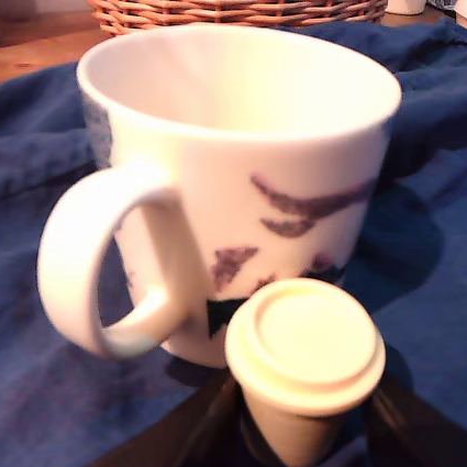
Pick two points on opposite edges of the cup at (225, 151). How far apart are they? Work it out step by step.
Physical size ~ 10.6 cm
Endpoints: (182, 357), (251, 27)
Apparent size = sqrt((251 - 182)**2 + (357 - 27)**2) = 337 px
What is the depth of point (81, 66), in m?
0.120
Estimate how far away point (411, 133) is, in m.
0.208
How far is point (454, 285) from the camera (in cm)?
18.7
